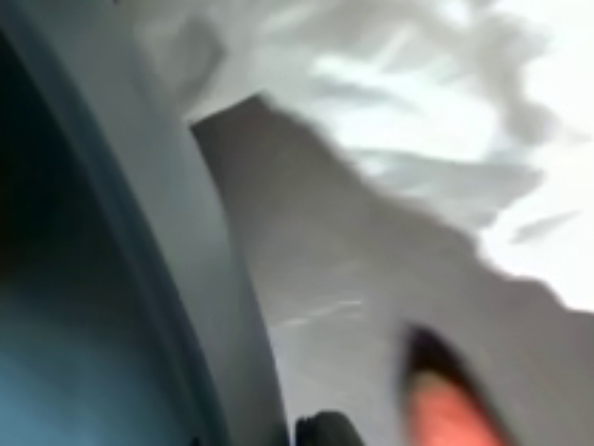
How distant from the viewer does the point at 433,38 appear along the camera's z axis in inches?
5.99

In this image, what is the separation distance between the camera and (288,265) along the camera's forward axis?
0.579ft

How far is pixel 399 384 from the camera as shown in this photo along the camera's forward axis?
0.602 feet

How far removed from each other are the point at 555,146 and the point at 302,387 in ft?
0.220

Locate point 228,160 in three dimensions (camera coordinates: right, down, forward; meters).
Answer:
(-0.013, -0.012, 0.172)

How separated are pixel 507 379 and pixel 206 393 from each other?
125mm

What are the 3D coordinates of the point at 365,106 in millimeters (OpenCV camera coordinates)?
(12, -20, 159)

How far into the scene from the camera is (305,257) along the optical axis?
0.177 m

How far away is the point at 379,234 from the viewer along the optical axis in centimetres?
17.7

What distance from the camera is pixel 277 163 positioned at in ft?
0.566

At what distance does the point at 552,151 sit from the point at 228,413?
0.323 feet

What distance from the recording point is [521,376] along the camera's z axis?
0.607ft

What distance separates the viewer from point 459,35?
15.1 cm

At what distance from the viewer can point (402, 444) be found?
0.610 ft

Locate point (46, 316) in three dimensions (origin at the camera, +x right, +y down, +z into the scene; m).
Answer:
(-0.031, 0.011, 0.115)

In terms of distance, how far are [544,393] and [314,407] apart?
0.149ft
